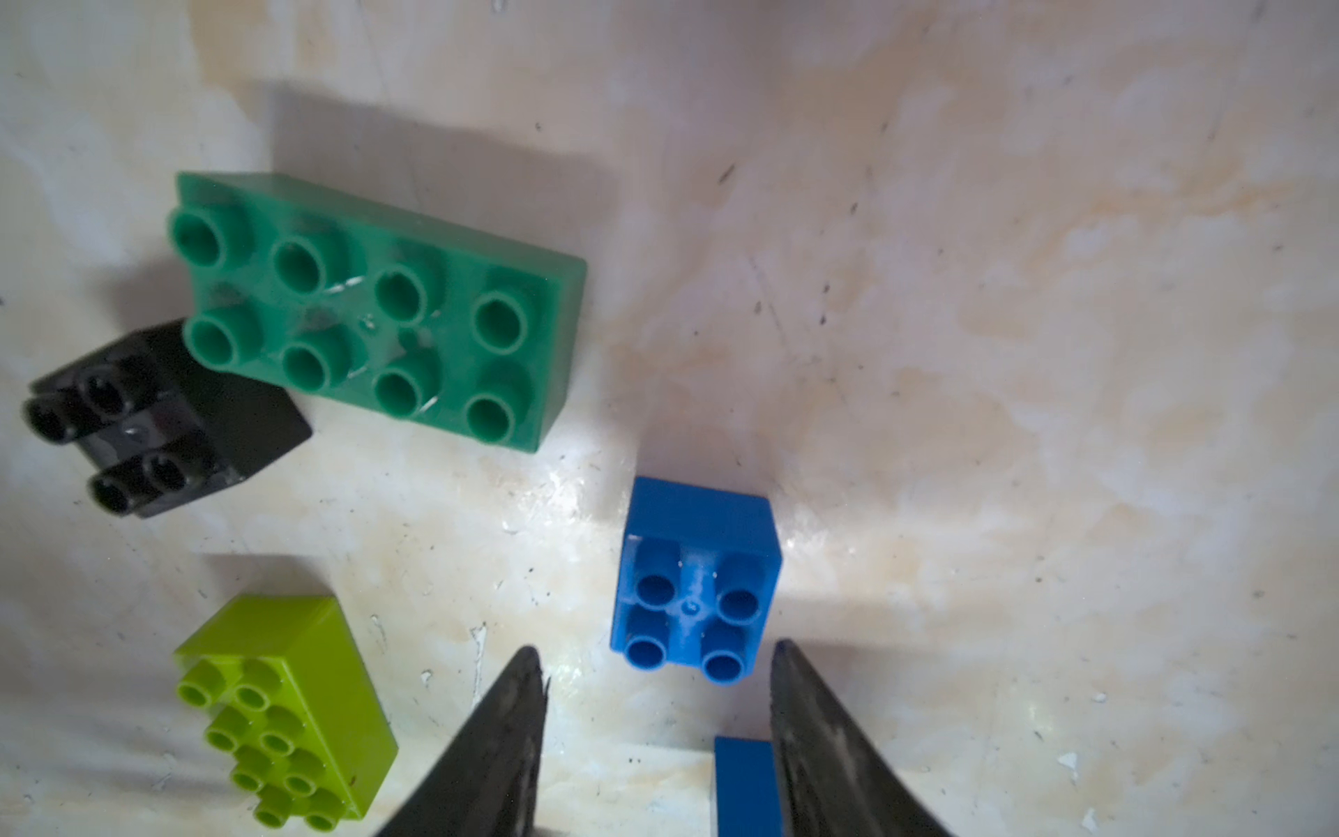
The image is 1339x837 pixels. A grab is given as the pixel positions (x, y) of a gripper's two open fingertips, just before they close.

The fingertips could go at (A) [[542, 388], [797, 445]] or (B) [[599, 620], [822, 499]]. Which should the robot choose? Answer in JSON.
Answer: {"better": "B", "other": "misses"}

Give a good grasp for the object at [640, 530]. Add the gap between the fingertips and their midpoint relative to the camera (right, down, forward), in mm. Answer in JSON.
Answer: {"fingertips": [[578, 538], [807, 575]], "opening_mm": 54, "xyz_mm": [9, 33, 109]}

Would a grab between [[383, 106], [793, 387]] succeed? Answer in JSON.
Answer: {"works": false, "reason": "slips"}

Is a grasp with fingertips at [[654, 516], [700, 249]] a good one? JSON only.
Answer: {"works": false, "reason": "misses"}

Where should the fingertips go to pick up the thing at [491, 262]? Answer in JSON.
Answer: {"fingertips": [[409, 433], [417, 142]]}

